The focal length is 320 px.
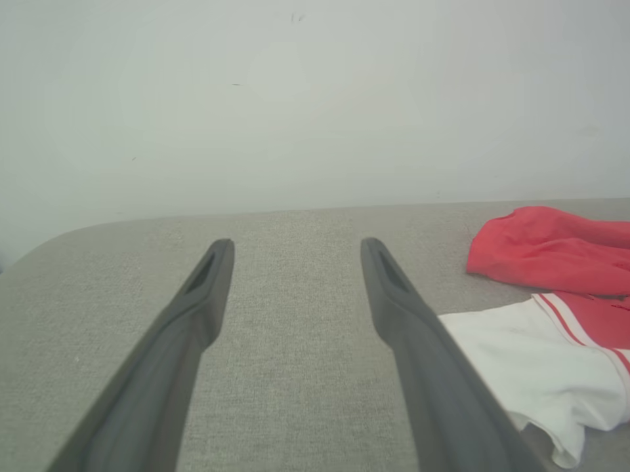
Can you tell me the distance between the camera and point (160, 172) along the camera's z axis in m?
0.599

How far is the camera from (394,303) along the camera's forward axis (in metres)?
0.080

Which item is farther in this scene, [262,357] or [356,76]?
[356,76]

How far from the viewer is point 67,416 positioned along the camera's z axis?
0.681ft

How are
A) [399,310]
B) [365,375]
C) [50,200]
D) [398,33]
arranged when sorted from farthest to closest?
[50,200]
[398,33]
[365,375]
[399,310]

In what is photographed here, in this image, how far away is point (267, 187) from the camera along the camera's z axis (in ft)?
2.044

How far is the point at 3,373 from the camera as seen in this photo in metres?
0.237

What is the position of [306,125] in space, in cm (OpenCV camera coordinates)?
(-1.7, -19.7, 56.5)

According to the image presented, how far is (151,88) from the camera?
0.522 metres

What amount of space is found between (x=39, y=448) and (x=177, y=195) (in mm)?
493

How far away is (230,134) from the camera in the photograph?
1.859 feet

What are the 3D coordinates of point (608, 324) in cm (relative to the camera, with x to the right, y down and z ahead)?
(20.7, 6.3, 22.4)

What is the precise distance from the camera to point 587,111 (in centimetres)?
57.3

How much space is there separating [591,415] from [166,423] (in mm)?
231

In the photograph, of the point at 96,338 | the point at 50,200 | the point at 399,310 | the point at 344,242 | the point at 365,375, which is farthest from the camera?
the point at 50,200

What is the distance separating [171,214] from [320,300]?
471mm

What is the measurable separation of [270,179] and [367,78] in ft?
0.817

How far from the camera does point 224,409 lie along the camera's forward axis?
210mm

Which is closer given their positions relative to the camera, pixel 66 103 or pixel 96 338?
pixel 96 338

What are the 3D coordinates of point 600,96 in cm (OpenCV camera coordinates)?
(51.6, -25.2, 56.0)

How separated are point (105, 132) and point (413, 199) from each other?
0.594 metres

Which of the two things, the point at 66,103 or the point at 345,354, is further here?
the point at 66,103

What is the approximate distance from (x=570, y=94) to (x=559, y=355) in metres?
0.568
